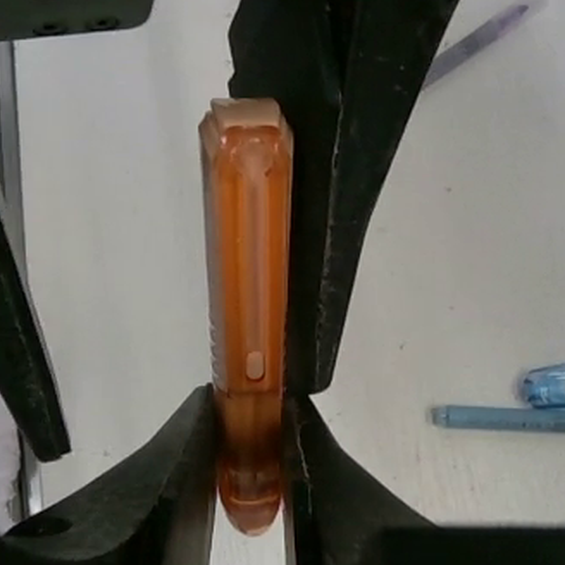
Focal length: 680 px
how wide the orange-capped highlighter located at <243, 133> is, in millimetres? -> Something like 13 millimetres.
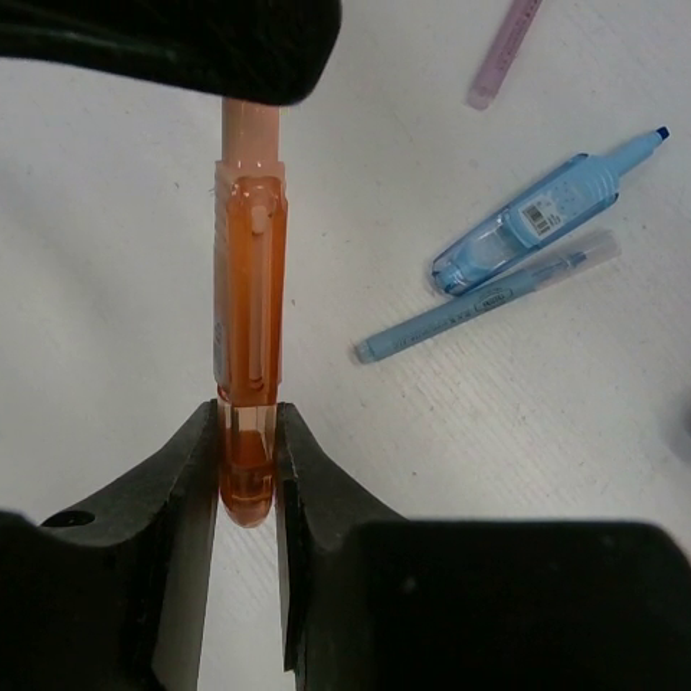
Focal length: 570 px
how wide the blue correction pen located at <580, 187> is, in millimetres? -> Something like 25 millimetres.
